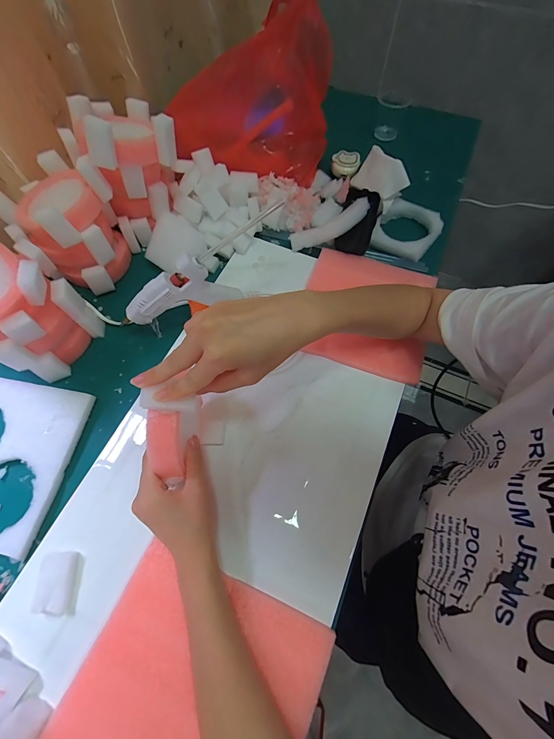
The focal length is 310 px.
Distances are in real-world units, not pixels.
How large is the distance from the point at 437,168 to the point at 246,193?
53.2 cm

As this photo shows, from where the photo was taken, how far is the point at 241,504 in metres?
0.331

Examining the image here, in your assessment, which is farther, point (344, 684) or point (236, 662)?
point (344, 684)

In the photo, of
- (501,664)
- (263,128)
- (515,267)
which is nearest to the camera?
(501,664)

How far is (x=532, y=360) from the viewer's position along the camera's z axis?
9.93 inches

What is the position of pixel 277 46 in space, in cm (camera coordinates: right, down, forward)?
(0.0, -40.4, 38.2)

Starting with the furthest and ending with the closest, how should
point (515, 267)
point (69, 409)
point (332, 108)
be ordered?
point (515, 267)
point (332, 108)
point (69, 409)

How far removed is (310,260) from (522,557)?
416 mm

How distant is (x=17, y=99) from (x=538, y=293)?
0.621 meters

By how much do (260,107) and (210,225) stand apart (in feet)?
0.635

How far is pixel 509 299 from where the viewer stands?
0.898ft

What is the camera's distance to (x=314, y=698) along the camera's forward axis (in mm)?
257

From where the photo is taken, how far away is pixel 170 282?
35.2cm

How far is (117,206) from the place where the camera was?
440 millimetres

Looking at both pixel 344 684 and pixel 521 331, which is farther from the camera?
pixel 344 684

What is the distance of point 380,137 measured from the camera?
600 mm

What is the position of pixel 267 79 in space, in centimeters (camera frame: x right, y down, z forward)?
(-1.3, -40.3, 42.4)

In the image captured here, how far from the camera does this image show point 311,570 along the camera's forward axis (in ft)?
1.008

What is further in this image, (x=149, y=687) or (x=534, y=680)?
(x=149, y=687)

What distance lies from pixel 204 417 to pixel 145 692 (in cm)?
24.1

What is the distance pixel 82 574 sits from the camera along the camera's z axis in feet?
1.012

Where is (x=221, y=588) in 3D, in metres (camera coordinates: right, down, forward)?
(-0.048, 0.189, 0.264)

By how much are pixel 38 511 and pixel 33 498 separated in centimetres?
1.5
